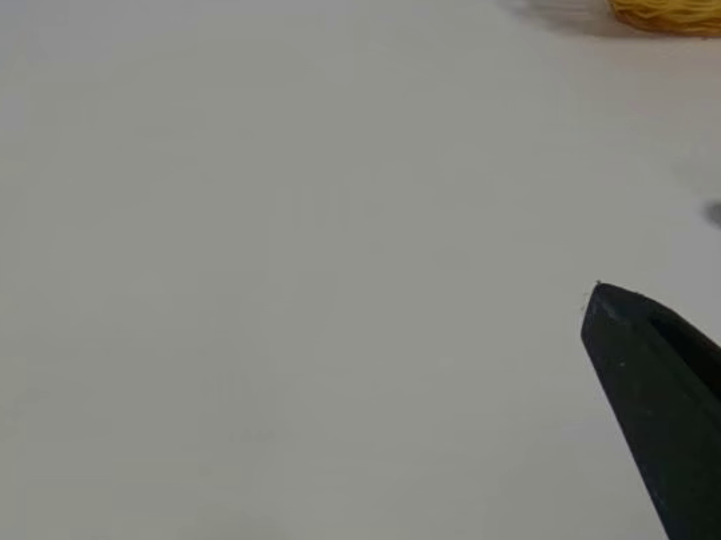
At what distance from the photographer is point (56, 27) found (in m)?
0.479

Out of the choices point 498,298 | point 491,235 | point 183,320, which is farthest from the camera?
point 491,235

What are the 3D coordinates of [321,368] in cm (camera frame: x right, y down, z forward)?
(-1.3, 3.1, 27.6)

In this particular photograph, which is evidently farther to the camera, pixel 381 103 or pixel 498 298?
pixel 381 103

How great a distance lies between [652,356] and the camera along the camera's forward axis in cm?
11.0

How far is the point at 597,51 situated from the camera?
1.555 ft

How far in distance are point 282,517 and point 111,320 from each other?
10.0cm

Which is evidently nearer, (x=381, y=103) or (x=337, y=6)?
(x=381, y=103)

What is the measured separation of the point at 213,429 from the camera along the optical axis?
0.251 meters

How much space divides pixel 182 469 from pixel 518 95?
10.56 inches

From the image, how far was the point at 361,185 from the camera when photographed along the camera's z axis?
1.198ft

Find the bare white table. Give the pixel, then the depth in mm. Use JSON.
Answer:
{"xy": [199, 246], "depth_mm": 325}

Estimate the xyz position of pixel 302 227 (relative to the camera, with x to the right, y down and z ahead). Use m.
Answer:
(-0.023, -0.016, 0.338)

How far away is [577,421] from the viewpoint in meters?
0.268

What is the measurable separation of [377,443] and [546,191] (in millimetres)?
156

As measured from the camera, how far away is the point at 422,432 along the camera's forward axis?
0.259 meters

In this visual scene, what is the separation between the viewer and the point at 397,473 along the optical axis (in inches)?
9.65

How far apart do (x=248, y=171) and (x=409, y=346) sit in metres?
0.122
